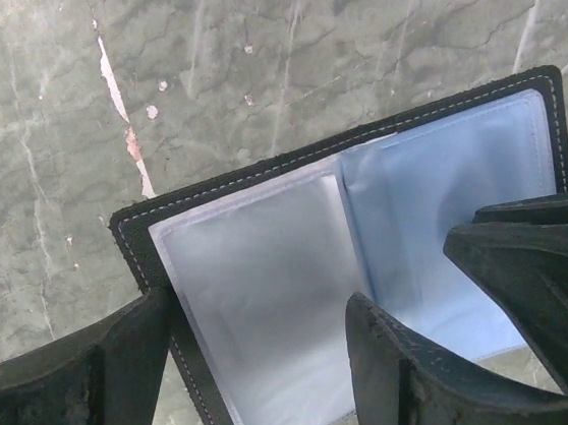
Question: Is the card holder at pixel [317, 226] on the gripper's right or left side?
Answer: right

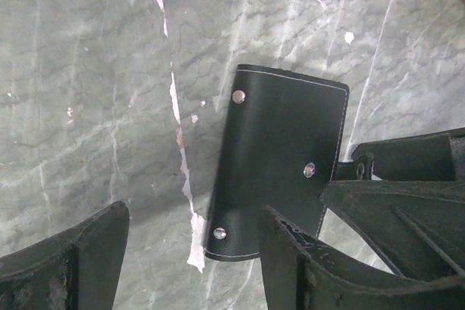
Question: Is the black card holder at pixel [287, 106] on the gripper's right or left side?
Answer: right

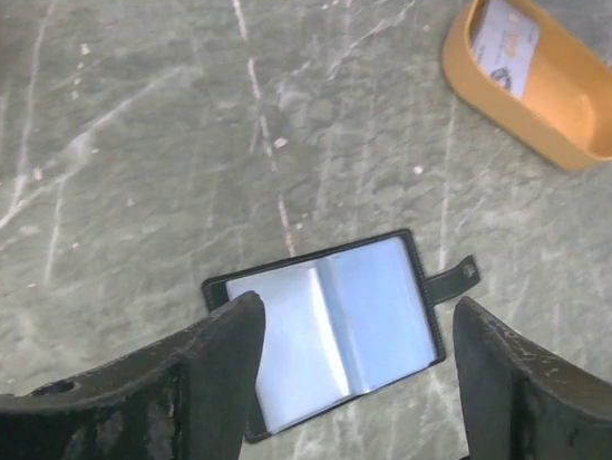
Question: Is the black card holder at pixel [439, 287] on the gripper's right or left side?
Answer: right

